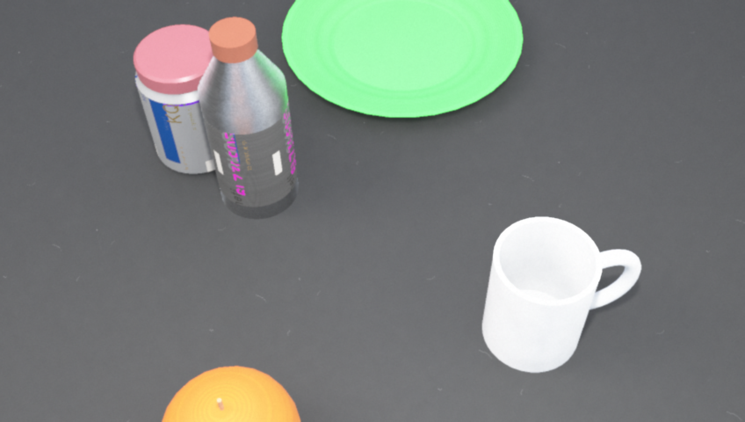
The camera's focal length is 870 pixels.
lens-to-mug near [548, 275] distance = 60 cm.
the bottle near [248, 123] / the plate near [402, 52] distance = 23 cm.
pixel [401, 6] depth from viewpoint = 82 cm.
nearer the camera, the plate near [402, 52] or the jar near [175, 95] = The jar.
